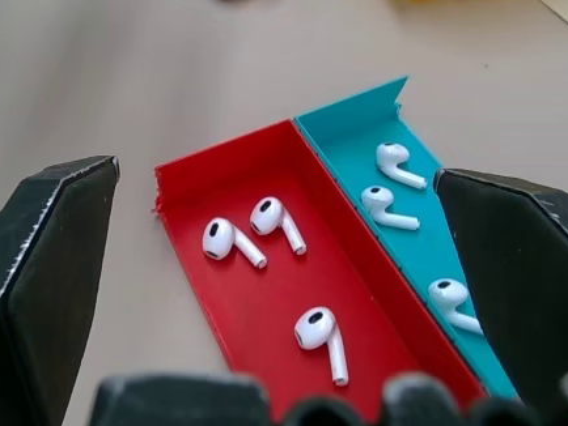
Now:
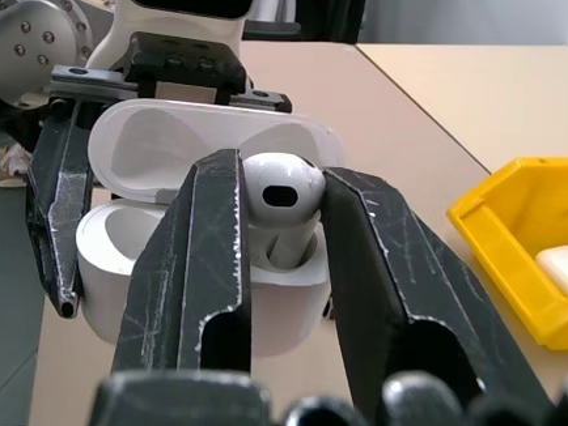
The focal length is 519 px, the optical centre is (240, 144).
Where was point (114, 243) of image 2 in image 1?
out of view
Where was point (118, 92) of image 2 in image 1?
out of view
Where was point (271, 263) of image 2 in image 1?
out of view
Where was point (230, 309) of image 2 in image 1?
on the gripper
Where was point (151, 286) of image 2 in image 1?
on the gripper
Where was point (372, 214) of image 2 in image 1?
on the gripper
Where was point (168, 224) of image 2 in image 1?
on the gripper
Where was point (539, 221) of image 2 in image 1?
out of view
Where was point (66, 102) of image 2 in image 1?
out of view
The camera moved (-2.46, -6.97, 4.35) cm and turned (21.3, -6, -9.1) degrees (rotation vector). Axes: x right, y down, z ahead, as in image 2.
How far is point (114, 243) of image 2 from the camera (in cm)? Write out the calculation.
Same point in image 1: out of view, so can't triangulate
Depth ~ 11.1 cm
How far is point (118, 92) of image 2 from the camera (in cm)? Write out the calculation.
Same point in image 1: out of view, so can't triangulate
Depth ~ 15.7 cm
